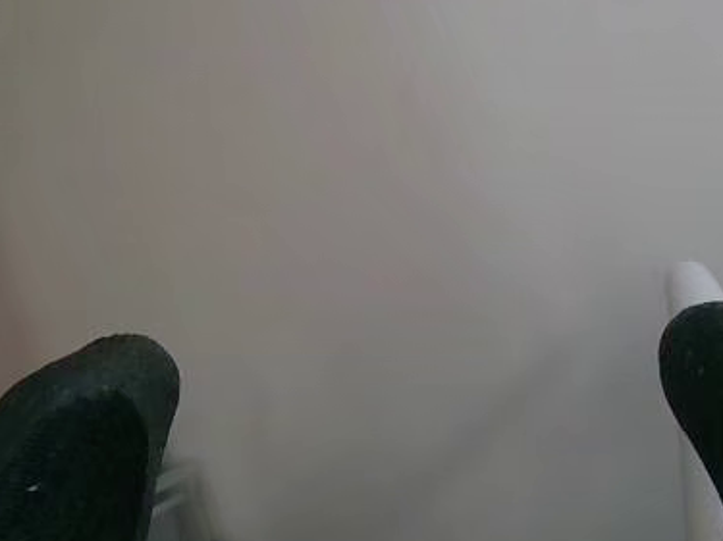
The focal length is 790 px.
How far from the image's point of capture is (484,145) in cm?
78.7

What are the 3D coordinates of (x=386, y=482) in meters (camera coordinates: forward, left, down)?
(0.925, -0.030, 0.247)

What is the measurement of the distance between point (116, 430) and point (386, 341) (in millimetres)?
806

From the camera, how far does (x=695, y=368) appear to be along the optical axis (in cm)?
9.3

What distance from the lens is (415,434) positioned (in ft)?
2.90

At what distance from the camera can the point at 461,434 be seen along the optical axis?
2.799 feet

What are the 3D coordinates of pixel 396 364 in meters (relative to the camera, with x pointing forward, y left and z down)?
(0.880, -0.039, 0.105)

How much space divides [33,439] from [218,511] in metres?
1.10

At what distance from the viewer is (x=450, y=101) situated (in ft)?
2.62

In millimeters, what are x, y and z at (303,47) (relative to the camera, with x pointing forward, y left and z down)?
(862, 62, -245)

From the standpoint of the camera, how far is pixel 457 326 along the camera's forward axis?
2.732 ft

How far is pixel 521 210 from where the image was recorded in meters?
0.78

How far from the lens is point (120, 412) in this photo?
79 mm

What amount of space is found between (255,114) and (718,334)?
85.5cm

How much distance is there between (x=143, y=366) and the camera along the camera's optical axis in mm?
89
